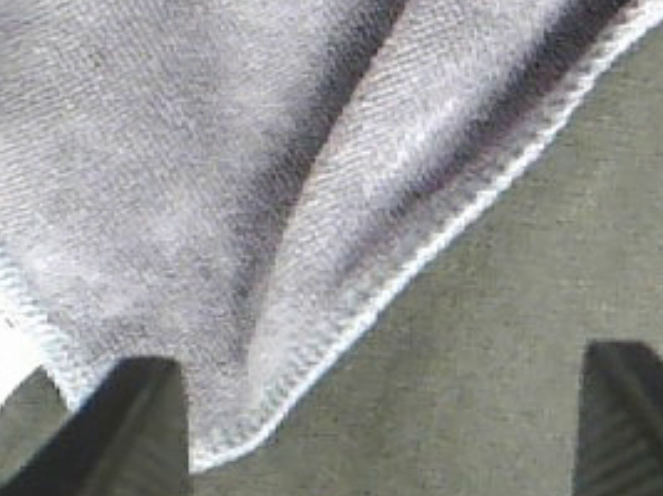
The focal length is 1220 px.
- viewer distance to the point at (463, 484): 25.3 centimetres.
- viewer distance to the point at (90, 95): 21.3 centimetres.
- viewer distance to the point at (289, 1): 21.1 centimetres.
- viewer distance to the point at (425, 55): 21.5 centimetres.
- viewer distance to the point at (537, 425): 24.9 centimetres.
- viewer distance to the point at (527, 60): 21.7 centimetres.
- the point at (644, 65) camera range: 22.1 centimetres.
